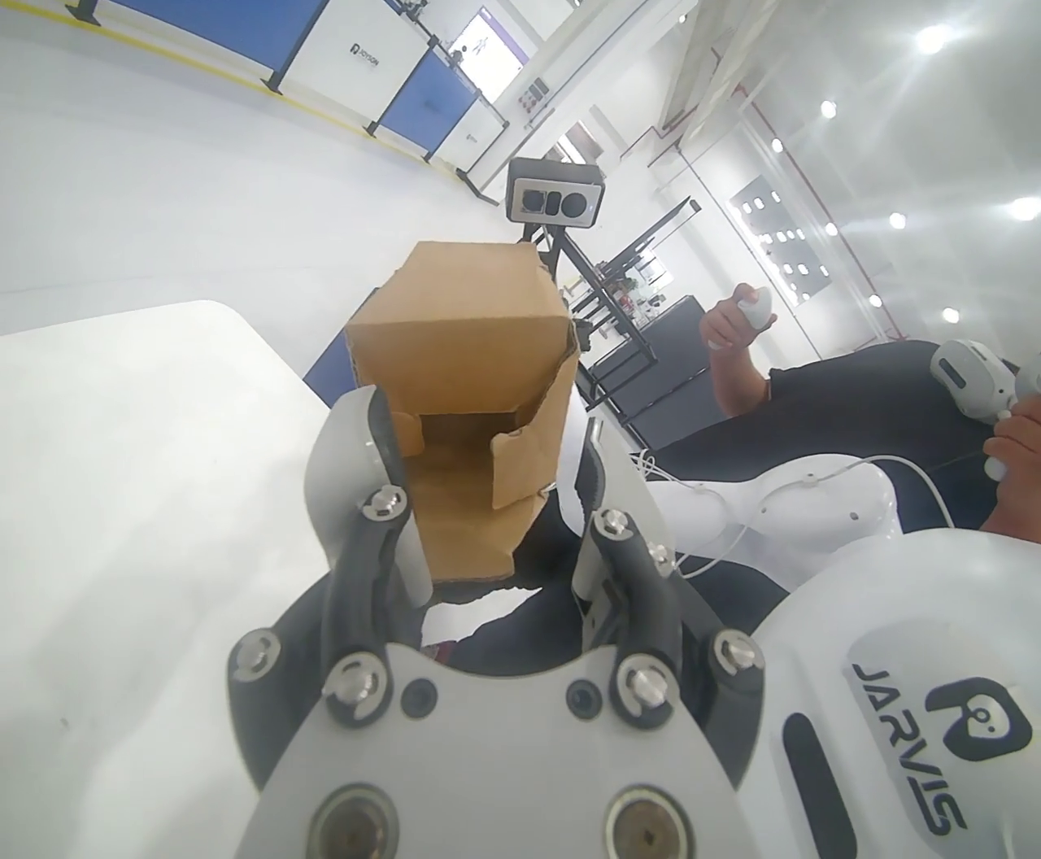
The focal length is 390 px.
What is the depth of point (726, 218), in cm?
579.2
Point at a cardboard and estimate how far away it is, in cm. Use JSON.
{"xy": [468, 338], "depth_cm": 13.3}
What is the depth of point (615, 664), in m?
0.064
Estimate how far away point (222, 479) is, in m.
0.511
